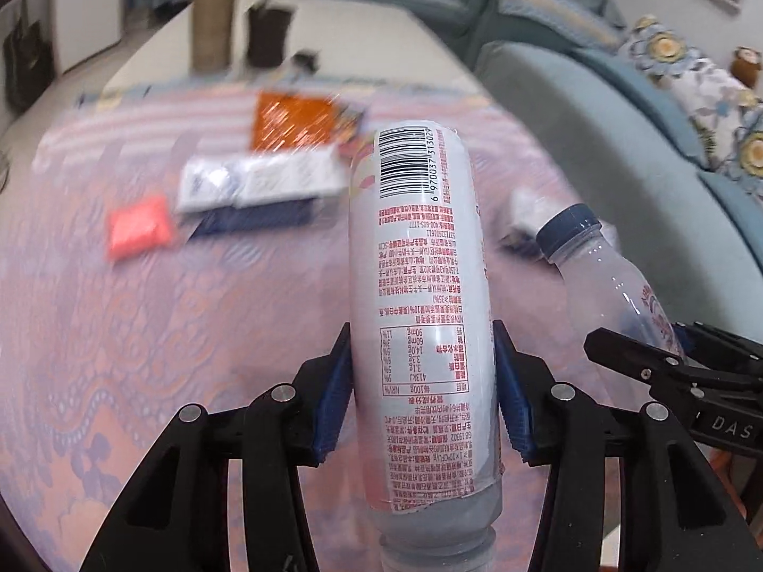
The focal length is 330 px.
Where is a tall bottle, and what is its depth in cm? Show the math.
Pixel: (420, 227)
Endpoints: (352, 360), (493, 350)
Apparent size = √((493 - 352)² + (360 - 350)²) = 141 px
Physical size ≈ 4.3 cm
Depth = focal length × physical size / apparent size = 330 × 4.3 / 141 = 10.1 cm
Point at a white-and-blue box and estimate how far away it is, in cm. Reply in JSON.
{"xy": [261, 179], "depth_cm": 21.9}
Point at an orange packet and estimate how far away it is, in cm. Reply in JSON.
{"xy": [298, 121], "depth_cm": 28.9}
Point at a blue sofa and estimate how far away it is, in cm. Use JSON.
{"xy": [612, 121], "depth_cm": 69.4}
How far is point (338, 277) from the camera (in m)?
0.234
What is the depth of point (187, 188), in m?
0.190
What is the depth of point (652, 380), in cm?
11.2
